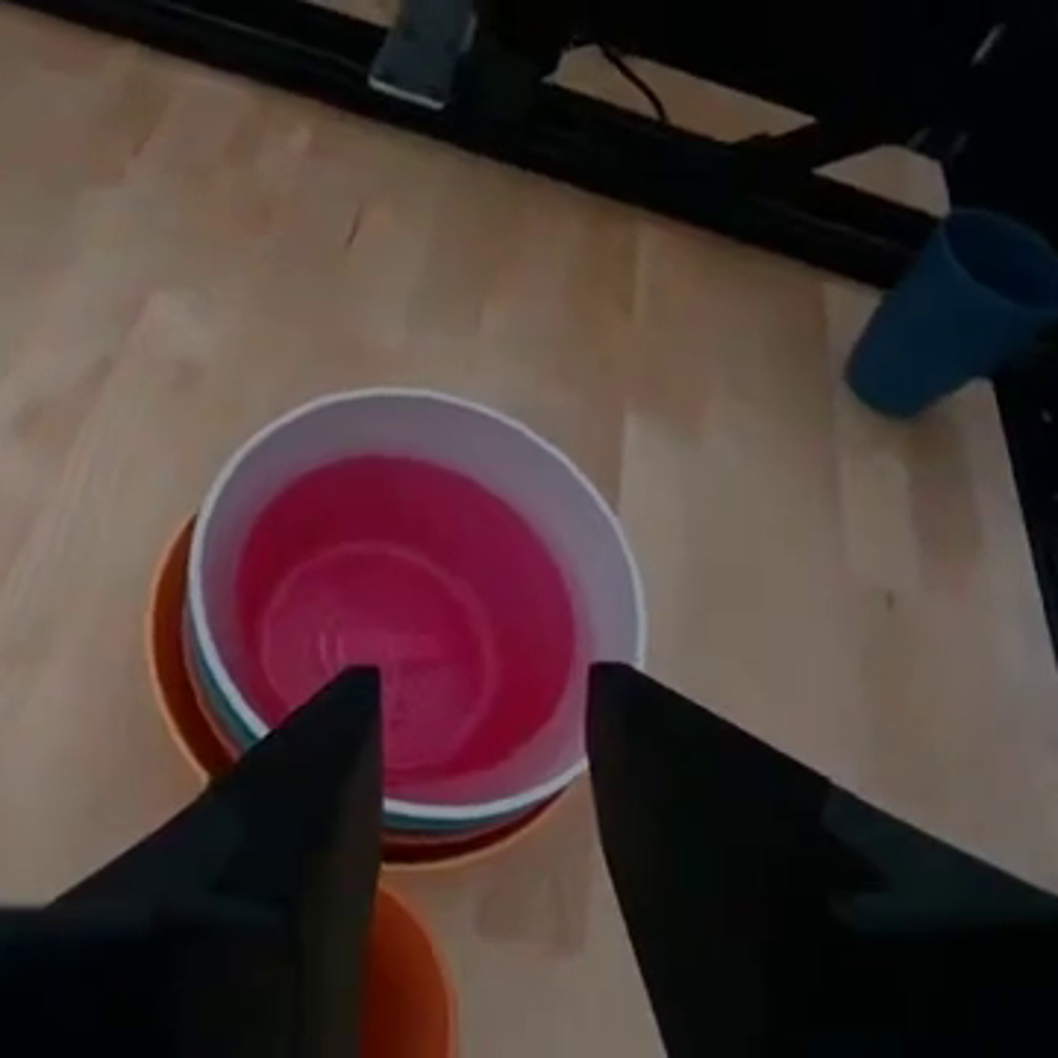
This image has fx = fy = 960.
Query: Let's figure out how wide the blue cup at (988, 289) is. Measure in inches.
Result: 3in
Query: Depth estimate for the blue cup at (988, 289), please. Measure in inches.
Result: 21in
